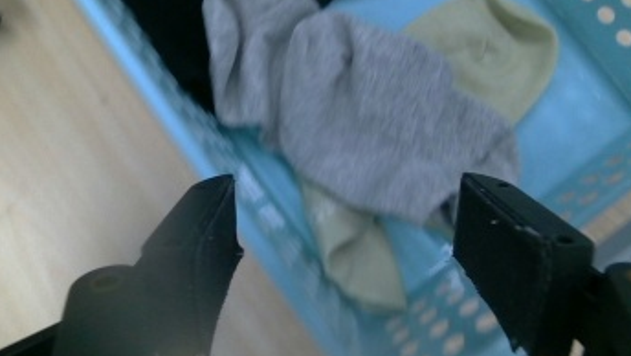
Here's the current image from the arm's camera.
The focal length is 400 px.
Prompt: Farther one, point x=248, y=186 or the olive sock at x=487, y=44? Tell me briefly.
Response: The olive sock at x=487, y=44.

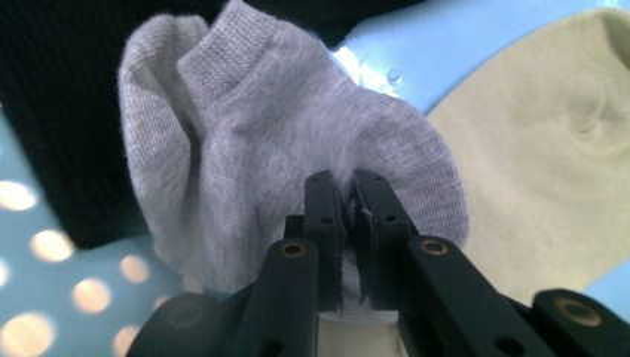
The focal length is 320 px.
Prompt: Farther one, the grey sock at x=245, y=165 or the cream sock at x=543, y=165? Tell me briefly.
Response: The cream sock.

